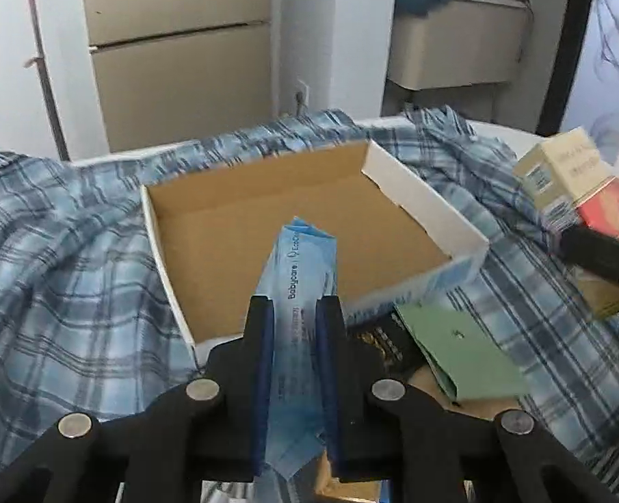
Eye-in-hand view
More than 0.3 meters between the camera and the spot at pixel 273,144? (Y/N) Y.
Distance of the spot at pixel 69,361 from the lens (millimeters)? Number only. 255
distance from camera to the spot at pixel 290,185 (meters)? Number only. 0.422
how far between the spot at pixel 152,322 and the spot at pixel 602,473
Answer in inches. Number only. 12.6
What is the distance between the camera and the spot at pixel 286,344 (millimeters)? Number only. 122
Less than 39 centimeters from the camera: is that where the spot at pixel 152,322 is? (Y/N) Y.
